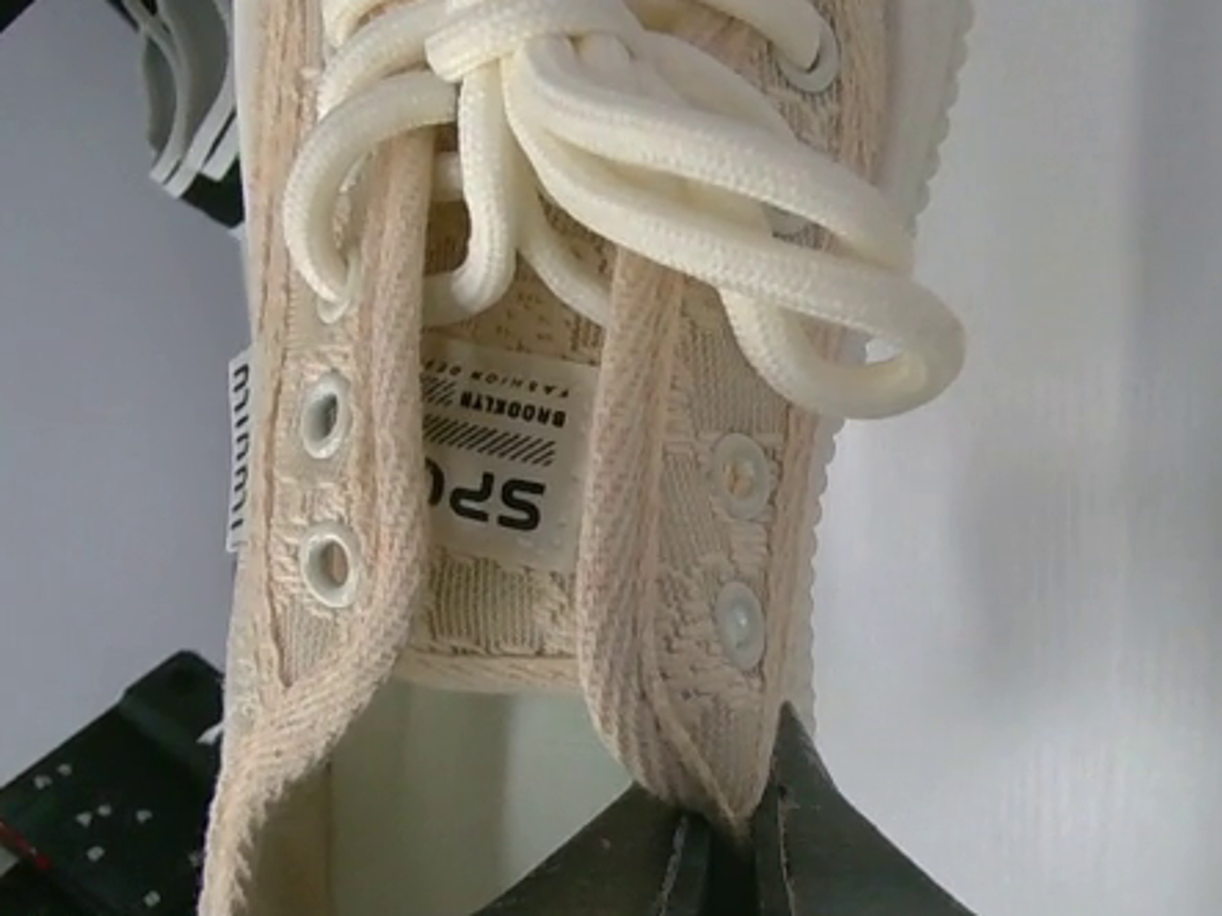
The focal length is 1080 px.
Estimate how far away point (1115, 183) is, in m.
0.281
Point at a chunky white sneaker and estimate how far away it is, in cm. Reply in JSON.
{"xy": [591, 158], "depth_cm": 10.0}
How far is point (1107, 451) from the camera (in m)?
0.295
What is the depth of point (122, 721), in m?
0.289
